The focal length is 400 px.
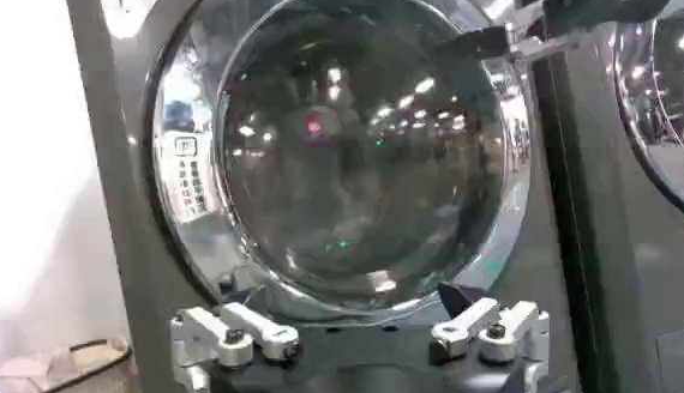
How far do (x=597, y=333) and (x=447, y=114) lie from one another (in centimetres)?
49.7

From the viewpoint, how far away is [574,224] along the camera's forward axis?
2.469 feet

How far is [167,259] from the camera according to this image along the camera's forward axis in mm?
480

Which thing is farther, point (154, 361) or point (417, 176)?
point (417, 176)

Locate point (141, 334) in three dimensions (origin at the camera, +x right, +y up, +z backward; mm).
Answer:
(-246, -169, -477)

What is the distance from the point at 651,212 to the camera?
737 millimetres

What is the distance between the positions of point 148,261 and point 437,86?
0.50 metres

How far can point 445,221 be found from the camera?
656 mm

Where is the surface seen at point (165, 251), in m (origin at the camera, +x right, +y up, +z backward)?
(-0.217, -0.067, -0.480)

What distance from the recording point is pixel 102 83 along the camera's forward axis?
0.47 metres

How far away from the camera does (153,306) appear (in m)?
0.48

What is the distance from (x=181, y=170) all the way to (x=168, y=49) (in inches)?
5.82

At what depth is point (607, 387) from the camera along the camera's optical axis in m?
0.73

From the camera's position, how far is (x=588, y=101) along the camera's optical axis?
0.71 metres

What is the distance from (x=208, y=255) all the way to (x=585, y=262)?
676 mm

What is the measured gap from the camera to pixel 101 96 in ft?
1.54

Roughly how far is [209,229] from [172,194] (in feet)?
0.20

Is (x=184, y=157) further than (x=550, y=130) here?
No

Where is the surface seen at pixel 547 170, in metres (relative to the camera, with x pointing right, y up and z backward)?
(0.381, 0.048, -0.737)

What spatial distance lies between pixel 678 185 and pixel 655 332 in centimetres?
27.9
